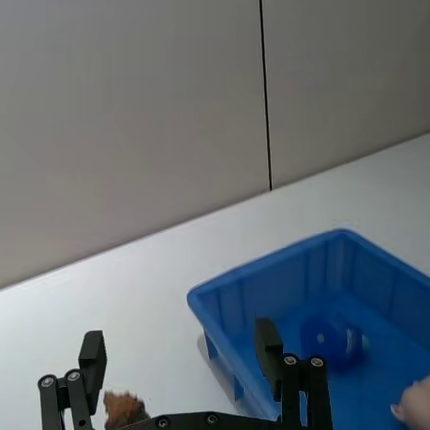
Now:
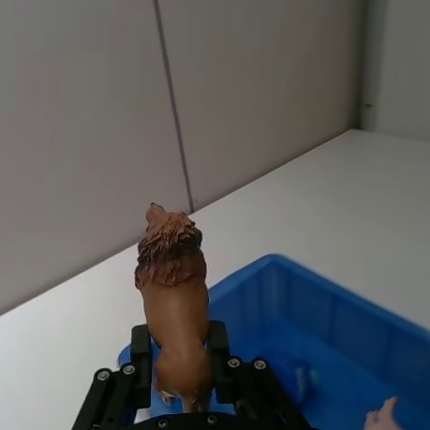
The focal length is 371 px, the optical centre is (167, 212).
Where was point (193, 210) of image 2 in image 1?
[272, 188]
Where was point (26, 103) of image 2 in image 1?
[135, 74]
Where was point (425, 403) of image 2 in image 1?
out of view
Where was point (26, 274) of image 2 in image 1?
[118, 223]
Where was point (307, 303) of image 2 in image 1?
[370, 277]
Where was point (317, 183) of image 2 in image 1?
[406, 174]
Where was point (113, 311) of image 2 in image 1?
[188, 264]
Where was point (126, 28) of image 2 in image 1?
[230, 9]
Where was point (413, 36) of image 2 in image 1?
out of view
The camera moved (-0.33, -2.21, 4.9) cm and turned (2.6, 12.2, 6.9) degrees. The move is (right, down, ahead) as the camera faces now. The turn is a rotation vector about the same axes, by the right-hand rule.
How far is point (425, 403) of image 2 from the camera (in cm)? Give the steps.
Match in image 1: out of view, so can't triangulate
Depth by eye ~ 26.1 cm
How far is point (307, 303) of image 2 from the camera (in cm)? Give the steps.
Match in image 1: (370, 277)
Lens distortion: small
With the camera's turn undone = (370, 277) rotated by (-2.6, -12.2, -6.9) degrees = (285, 270)
Disparity in y = 270 - 303 = -33 px
Pixels from centre = 270 - 212 = 58 px
Depth = (focal length * move down - pixels from centre * move ahead) / disparity = (371 * (-2.21) - 58 * 4.9) / (-33) = (-819.91 - 284.2) / (-33) = -1104.11 / (-33) = 33.5 cm
